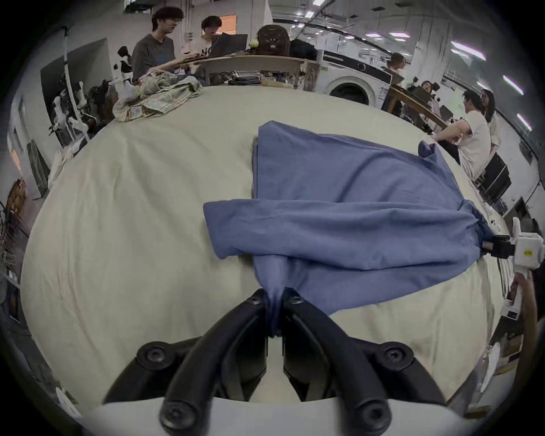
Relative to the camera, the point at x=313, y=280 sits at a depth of 133 millimeters.
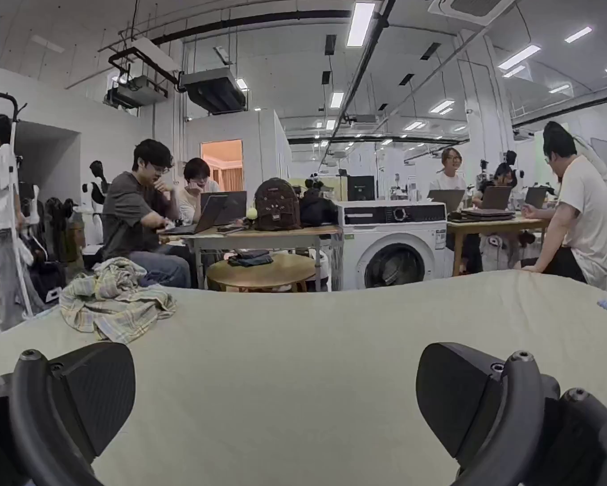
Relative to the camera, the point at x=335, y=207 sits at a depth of 1369 millimeters.
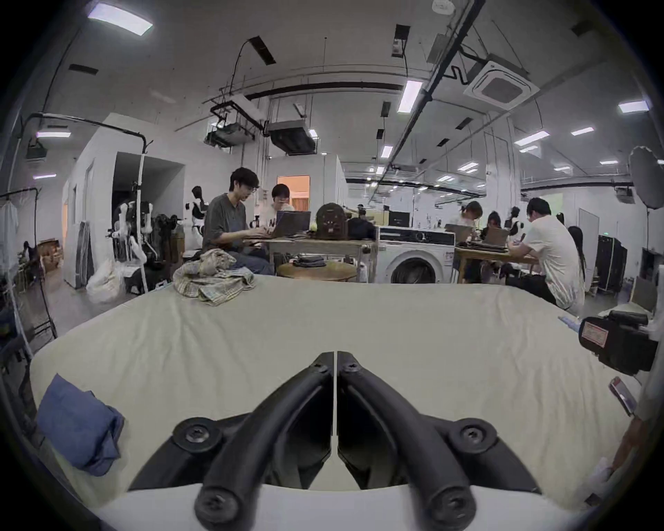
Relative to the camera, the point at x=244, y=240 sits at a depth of 1386 millimeters.
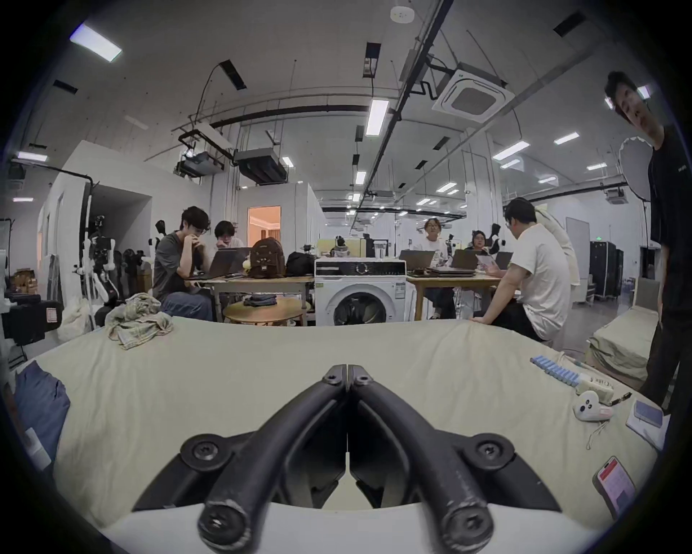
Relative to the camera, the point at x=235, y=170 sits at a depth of 5238 millimeters.
